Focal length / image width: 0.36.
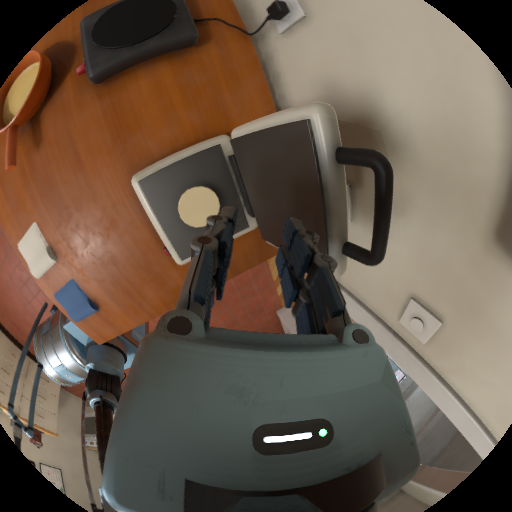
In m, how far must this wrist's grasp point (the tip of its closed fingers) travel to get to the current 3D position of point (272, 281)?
1.505

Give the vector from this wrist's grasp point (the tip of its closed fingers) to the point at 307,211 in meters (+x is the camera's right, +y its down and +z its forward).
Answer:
(0.051, -0.039, 0.031)

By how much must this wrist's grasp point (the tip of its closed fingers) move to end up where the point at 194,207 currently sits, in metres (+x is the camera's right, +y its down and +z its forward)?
(-0.104, -0.074, 0.139)

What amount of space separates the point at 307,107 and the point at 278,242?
0.190 m

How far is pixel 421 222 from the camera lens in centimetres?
19.1

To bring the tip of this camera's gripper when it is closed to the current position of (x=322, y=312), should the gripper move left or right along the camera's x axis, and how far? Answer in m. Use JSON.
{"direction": "right", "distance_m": 0.029}

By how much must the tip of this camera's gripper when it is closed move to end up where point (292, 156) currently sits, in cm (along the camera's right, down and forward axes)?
(3.2, -8.5, 0.2)

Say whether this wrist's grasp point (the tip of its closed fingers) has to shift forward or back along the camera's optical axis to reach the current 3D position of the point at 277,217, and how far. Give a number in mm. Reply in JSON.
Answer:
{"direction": "forward", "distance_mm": 87}

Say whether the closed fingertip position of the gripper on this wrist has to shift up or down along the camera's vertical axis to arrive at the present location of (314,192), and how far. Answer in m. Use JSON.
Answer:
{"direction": "up", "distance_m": 0.051}

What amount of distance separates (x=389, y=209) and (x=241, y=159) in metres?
0.188

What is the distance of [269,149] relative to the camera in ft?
0.555

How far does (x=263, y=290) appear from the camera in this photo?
1.637 meters

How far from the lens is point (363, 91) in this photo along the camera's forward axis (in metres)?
0.156

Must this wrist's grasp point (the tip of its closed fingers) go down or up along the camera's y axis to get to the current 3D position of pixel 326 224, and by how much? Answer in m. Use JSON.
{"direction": "up", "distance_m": 0.024}

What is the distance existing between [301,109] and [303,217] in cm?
11.1

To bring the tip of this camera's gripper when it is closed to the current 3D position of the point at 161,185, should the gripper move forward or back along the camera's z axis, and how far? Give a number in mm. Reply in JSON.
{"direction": "forward", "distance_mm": 108}

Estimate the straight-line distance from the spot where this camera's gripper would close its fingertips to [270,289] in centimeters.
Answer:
155.7

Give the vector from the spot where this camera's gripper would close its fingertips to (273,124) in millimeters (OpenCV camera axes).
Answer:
(15, -120, -2)

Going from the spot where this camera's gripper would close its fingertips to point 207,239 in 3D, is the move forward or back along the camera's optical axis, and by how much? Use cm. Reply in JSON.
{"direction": "back", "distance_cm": 5.4}

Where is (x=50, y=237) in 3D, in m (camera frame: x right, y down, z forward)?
(-0.456, -0.041, 0.222)
